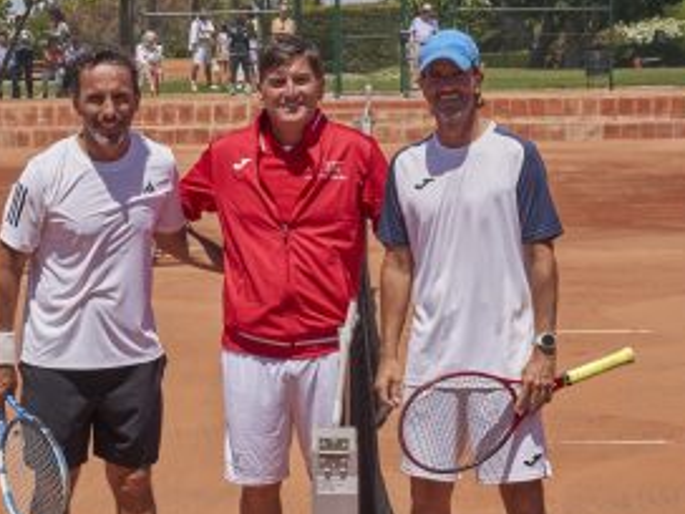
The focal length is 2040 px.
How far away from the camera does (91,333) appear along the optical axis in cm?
601

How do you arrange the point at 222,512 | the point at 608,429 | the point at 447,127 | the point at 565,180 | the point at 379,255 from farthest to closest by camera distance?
1. the point at 565,180
2. the point at 379,255
3. the point at 608,429
4. the point at 222,512
5. the point at 447,127

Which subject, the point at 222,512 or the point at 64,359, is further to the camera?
the point at 222,512

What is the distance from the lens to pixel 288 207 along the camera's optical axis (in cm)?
594

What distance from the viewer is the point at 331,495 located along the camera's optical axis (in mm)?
4394

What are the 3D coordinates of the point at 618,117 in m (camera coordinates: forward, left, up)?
(32.16, -4.31, 2.19)

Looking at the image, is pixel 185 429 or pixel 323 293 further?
pixel 185 429

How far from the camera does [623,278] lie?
1491cm

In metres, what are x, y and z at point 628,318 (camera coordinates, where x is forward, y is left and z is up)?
(12.86, -1.79, -0.39)

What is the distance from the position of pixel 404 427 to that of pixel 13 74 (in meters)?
30.5

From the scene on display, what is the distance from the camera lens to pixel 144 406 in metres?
6.08

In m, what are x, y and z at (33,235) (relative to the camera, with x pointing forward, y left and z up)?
(6.00, 0.91, 0.06)

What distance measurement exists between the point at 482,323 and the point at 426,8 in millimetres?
27746

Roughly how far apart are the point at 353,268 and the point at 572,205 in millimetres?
15374

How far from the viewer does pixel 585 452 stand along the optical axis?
892 cm

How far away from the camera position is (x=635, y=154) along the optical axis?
1135 inches

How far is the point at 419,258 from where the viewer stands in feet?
18.9

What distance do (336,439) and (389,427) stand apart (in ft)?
16.9

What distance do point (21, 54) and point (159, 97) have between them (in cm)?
260

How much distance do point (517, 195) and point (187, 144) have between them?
26.2 m

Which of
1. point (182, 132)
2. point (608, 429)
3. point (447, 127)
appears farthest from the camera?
point (182, 132)

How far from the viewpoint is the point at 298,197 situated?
5.94m
